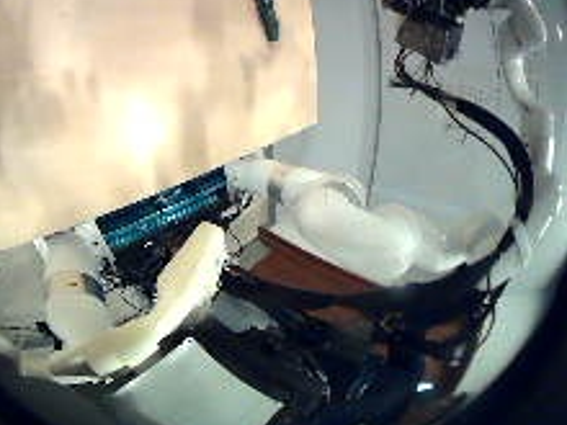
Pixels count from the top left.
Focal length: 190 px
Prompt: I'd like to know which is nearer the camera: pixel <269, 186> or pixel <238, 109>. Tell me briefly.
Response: Pixel <238, 109> is closer.

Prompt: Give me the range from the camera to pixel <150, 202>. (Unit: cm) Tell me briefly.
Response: 37.8 cm, roughly.

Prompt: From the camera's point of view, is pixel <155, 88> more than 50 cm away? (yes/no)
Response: no

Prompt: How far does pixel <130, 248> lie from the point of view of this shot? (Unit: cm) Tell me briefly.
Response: I'd estimate 37.9 cm.

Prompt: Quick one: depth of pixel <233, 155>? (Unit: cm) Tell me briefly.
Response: 42.4 cm, roughly.

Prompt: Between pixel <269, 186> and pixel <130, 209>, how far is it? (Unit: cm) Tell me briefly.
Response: Just about 31.7 cm.

